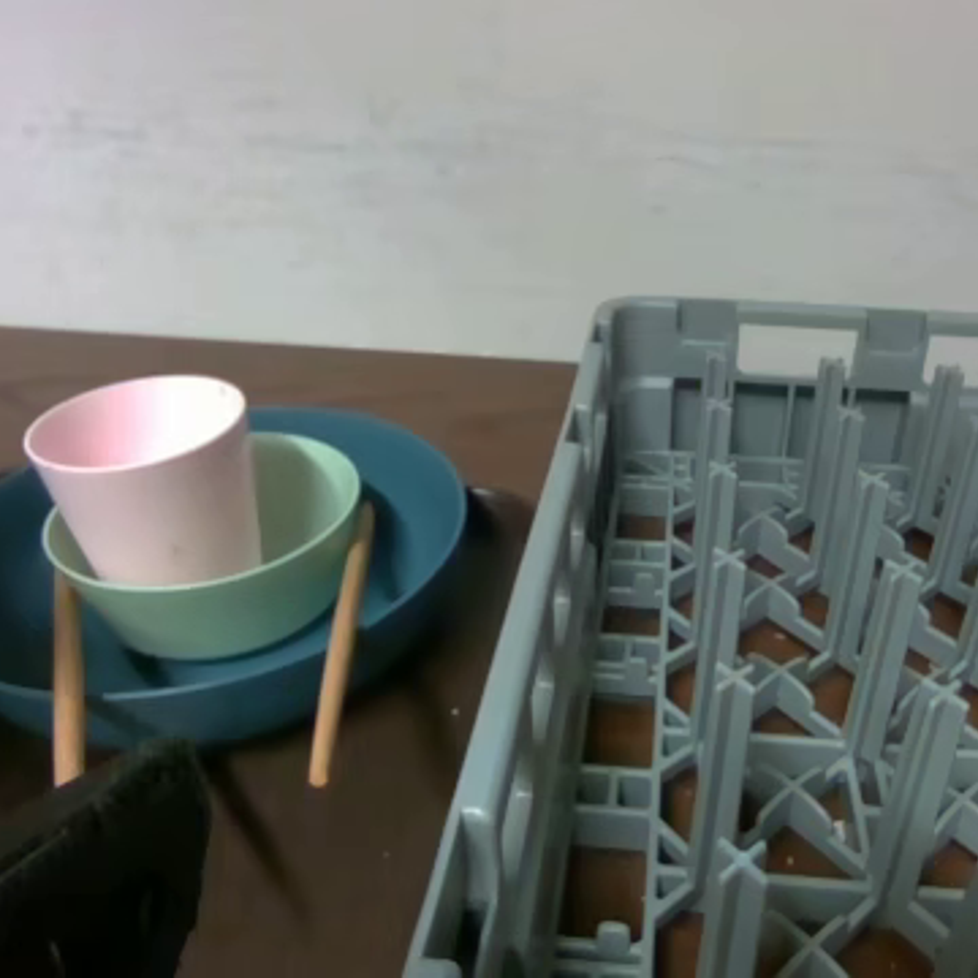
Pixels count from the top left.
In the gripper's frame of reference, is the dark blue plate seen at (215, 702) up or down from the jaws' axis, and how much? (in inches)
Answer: 4.3 inches down.
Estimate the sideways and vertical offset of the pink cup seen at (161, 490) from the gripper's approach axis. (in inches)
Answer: 6.3 inches to the left, 2.2 inches down.
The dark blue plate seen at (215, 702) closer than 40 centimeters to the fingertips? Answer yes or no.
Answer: Yes.
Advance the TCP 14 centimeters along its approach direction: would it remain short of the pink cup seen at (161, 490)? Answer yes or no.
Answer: Yes.
